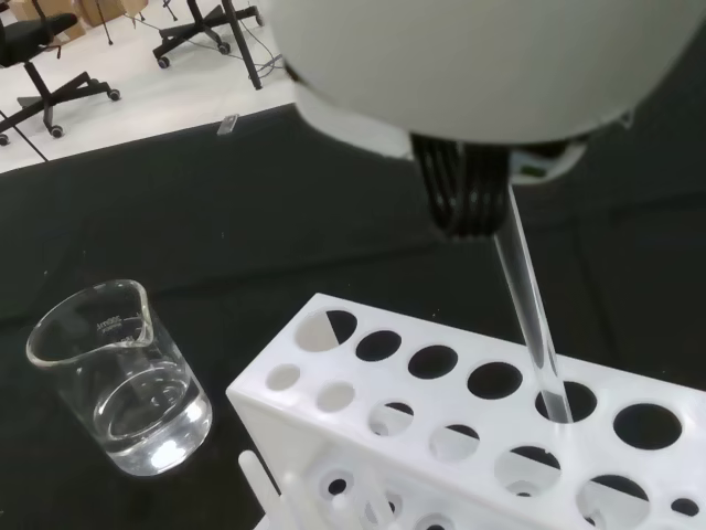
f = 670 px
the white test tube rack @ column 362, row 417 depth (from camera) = 27.2 centimeters.
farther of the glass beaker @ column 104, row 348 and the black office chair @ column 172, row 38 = The black office chair.
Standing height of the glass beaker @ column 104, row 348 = 9.9 centimeters.
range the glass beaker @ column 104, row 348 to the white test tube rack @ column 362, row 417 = 14.8 centimeters.
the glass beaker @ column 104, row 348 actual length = 11.5 centimeters.
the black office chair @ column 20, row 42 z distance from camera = 321.5 centimeters.
